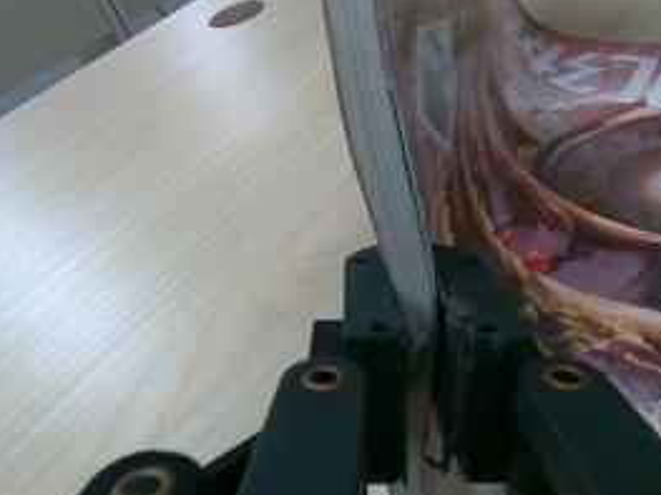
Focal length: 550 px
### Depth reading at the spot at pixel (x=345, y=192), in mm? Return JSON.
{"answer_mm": 253}

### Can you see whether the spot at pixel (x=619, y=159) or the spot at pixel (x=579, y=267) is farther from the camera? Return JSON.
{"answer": "spot at pixel (x=619, y=159)"}

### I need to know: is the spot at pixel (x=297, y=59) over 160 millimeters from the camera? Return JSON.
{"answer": true}

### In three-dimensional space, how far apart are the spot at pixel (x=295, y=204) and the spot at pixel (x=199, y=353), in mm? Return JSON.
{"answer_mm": 82}

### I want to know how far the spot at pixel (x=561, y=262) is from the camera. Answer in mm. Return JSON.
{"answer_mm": 184}

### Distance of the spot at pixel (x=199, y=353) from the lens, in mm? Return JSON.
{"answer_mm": 211}

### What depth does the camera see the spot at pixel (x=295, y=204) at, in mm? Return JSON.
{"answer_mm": 257}

